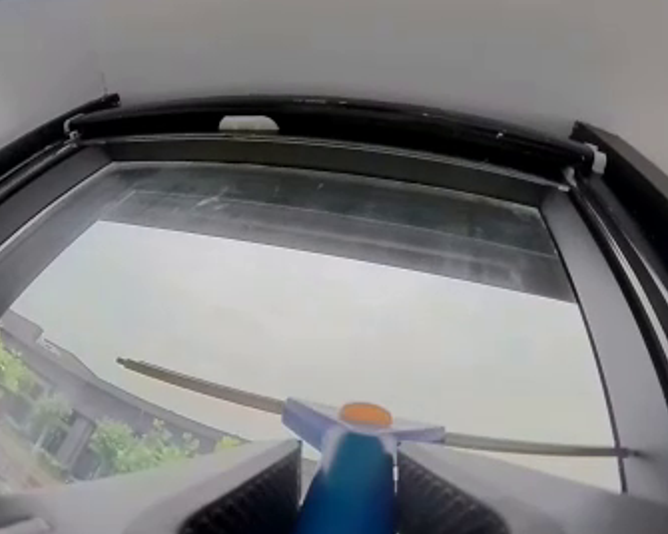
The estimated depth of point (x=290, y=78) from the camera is 44 cm.
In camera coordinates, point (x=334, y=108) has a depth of 33 cm.
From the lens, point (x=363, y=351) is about 21 cm away.
